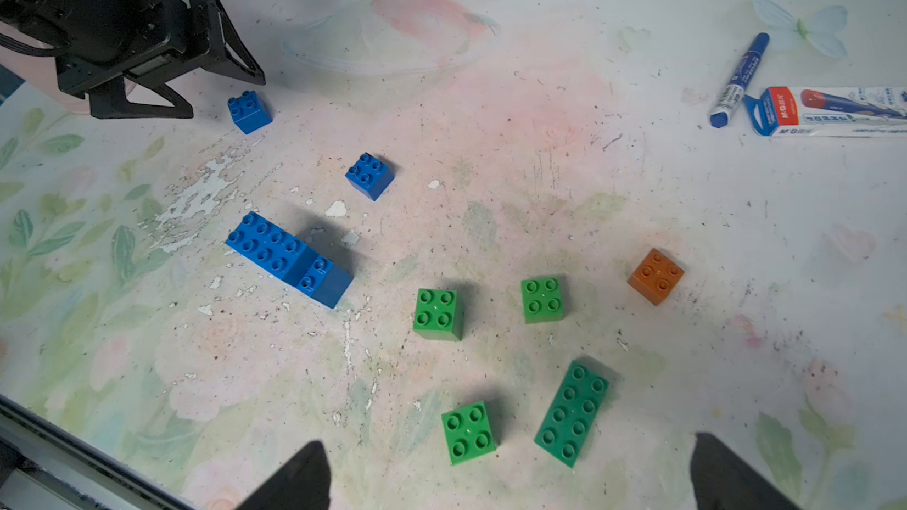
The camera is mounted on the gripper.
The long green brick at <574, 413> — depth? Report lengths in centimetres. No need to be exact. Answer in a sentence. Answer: The camera is separated from the long green brick at <574, 413> by 27 cm.
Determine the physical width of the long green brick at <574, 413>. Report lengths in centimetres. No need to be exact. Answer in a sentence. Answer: The estimated width of the long green brick at <574, 413> is 3 cm.
